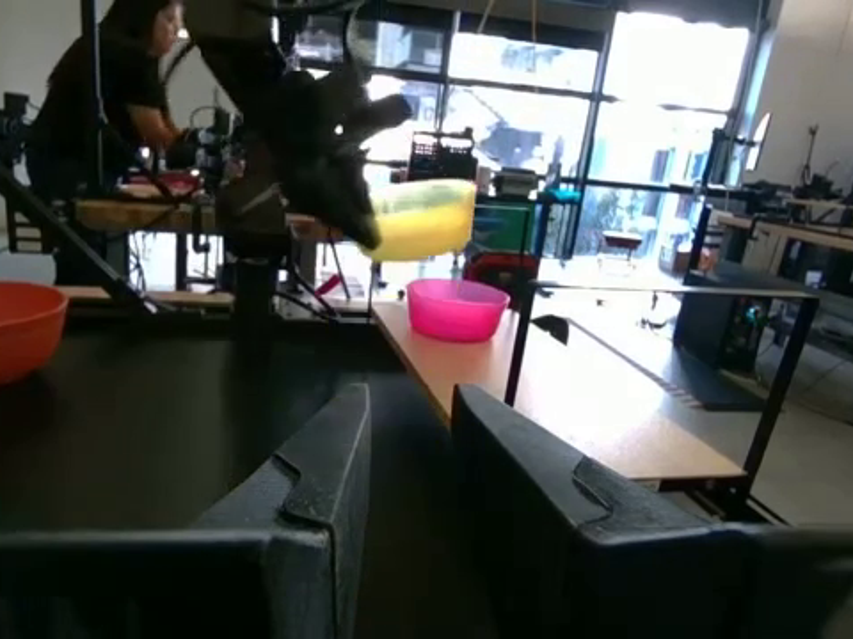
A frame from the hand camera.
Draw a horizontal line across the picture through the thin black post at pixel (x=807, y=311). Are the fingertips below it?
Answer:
Yes.
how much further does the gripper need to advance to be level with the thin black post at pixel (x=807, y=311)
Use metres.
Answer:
Close to 0.266 m.
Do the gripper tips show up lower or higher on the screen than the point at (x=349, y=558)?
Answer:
The gripper tips are higher in the image.
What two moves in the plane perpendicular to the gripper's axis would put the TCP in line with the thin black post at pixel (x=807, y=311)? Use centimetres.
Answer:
You'd move 28.4 cm to the right and 7.3 cm down.
